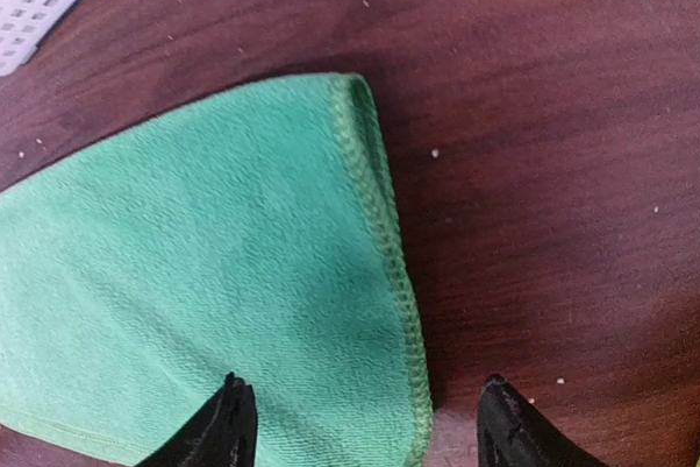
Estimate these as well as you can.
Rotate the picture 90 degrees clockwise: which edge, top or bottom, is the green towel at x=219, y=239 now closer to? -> top
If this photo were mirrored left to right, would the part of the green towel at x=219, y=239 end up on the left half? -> no
